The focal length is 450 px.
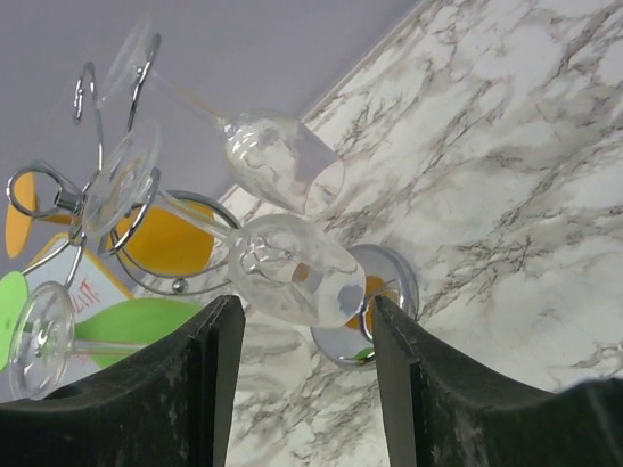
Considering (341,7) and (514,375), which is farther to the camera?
(341,7)

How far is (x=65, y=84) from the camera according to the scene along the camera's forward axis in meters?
0.602

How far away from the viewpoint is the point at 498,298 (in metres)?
0.418

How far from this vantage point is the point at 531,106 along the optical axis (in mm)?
460

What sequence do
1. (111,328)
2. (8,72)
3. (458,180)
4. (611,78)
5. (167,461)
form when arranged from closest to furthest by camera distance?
(167,461) < (111,328) < (611,78) < (458,180) < (8,72)

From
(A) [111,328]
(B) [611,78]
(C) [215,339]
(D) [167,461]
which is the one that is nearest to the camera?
(D) [167,461]

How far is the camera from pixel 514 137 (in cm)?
46.2

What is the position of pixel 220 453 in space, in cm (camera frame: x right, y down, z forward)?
(-2.4, 5.8, 11.5)

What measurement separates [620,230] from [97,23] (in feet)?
2.007

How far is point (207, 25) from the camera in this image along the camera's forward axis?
1.953ft

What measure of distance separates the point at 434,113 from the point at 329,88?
219 millimetres

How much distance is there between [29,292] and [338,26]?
20.90 inches

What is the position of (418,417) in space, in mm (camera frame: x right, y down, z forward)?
(18, 31, 74)

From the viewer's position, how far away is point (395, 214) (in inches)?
21.14

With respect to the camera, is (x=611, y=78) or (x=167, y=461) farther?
(x=611, y=78)

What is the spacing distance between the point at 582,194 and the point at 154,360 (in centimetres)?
41.7

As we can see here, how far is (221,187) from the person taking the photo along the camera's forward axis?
32.48 inches

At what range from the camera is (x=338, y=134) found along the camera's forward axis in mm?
660

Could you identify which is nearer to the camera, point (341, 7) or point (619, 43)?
point (619, 43)

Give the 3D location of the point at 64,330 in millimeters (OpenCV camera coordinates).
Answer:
(-136, 54, 245)

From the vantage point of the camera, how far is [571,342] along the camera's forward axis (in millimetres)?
363

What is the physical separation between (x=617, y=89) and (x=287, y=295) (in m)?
0.365

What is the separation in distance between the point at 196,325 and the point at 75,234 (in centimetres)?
23.7
